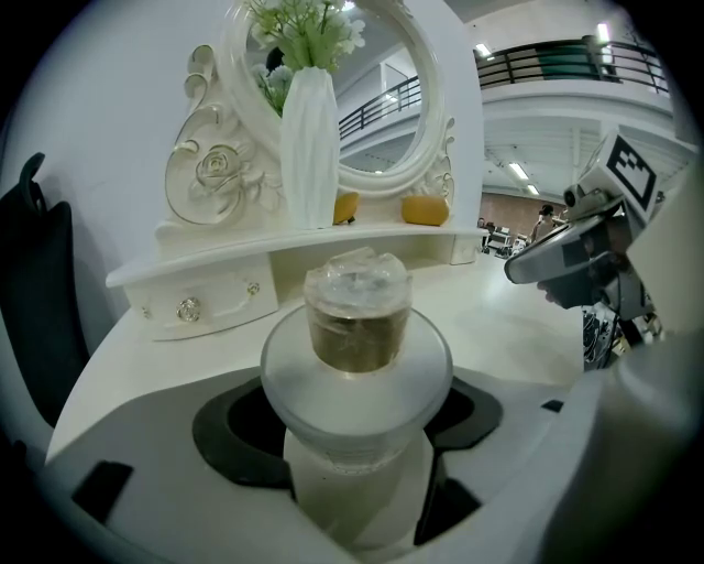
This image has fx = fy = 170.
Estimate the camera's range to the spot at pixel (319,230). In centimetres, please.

19.2 centimetres.

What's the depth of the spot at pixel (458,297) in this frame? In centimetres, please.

23.5 centimetres.

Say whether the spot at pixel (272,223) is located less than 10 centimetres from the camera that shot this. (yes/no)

No.

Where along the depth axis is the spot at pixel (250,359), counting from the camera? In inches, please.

5.0 inches.

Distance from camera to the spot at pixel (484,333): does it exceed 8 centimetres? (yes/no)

Yes.

